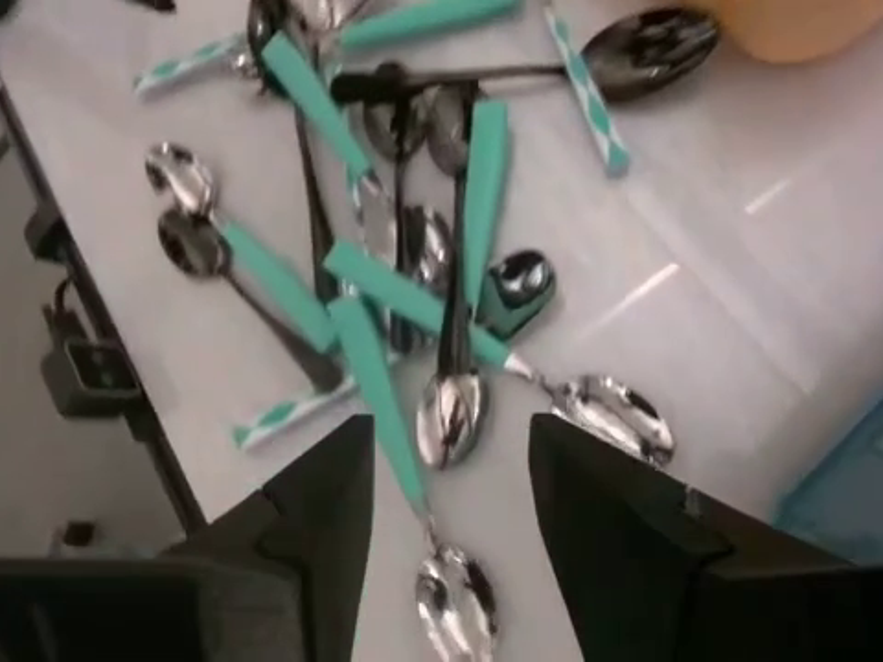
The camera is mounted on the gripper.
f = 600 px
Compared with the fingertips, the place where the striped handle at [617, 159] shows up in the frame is higher.
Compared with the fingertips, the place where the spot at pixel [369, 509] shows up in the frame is lower.
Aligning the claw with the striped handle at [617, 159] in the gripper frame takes 101 millimetres to the right and 34 millimetres up.
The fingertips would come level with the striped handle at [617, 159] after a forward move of 209 millimetres.
